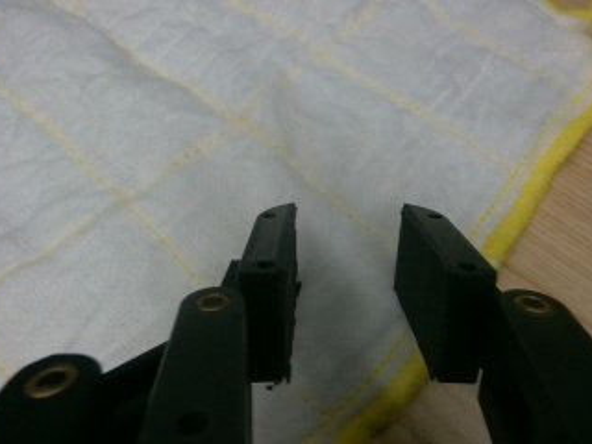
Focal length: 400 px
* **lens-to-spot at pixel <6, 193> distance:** 13 centimetres.
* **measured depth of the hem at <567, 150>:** 13 centimetres.
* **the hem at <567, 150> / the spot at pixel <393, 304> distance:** 8 centimetres.
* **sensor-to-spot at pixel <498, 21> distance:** 16 centimetres.
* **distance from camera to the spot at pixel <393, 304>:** 11 centimetres.
